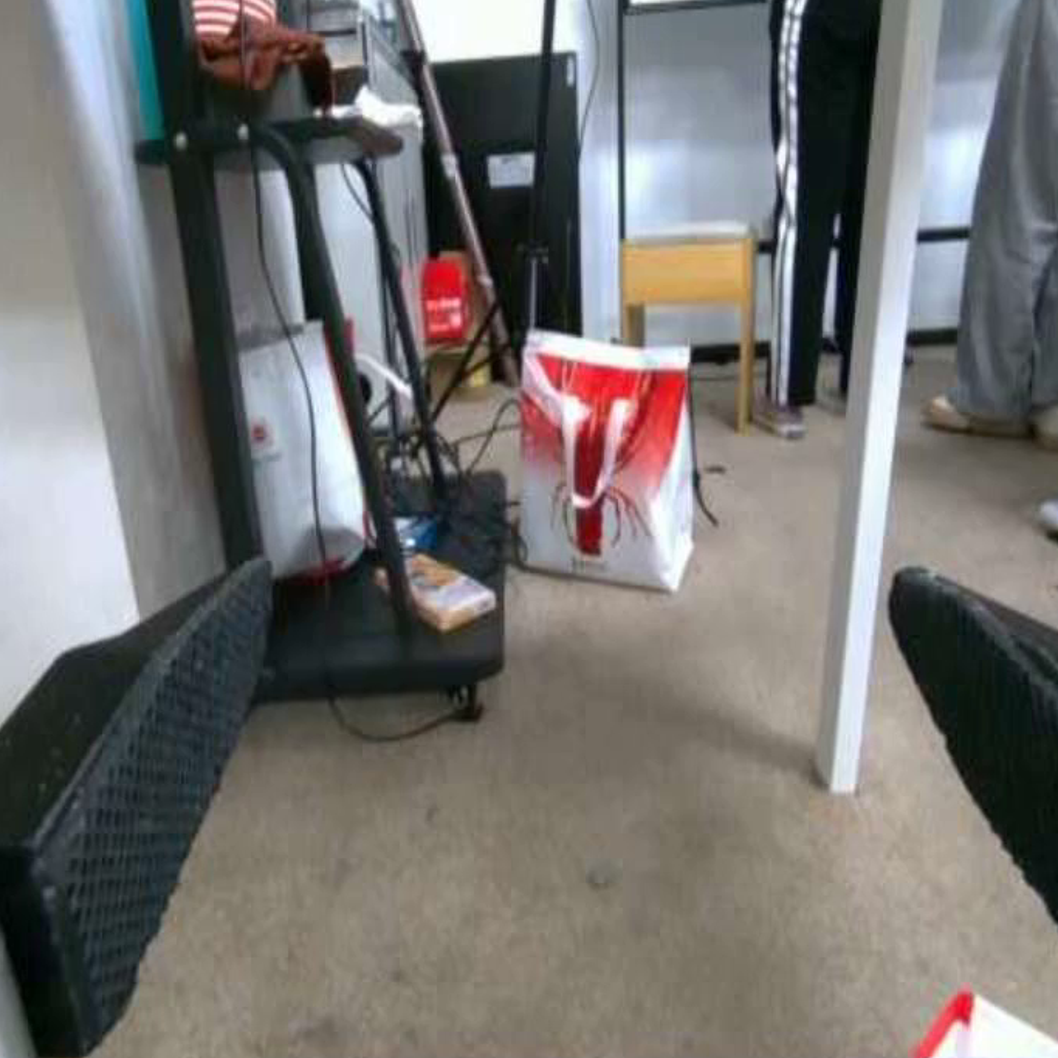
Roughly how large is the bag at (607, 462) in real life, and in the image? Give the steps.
True size ≈ 29.0 cm
Opposite edges: (522, 462), (691, 462)
Size in the image = 691 − 522 = 169 px
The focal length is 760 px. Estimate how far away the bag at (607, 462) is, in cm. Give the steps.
Depth = focal length × true size / size in the image = 760 × 29.0 / 169 = 130.4 cm
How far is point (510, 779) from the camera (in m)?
0.909
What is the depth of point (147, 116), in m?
0.909
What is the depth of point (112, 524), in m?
0.861
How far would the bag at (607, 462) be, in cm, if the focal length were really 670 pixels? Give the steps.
Depth = focal length × true size / size in the image = 670 × 29.0 / 169 = 115.0 cm
